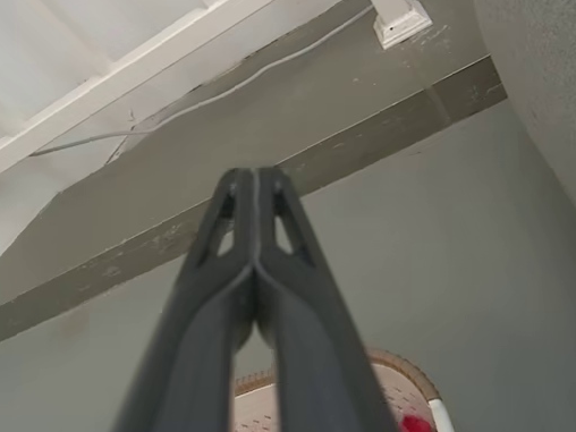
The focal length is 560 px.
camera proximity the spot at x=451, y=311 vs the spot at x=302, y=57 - The spot at x=451, y=311.
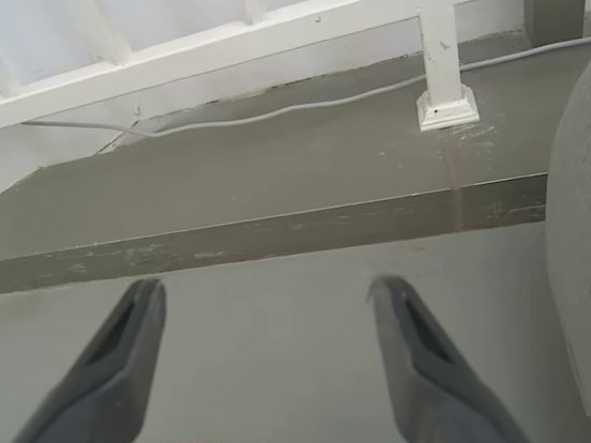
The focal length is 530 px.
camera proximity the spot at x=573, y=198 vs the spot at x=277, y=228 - The spot at x=573, y=198.
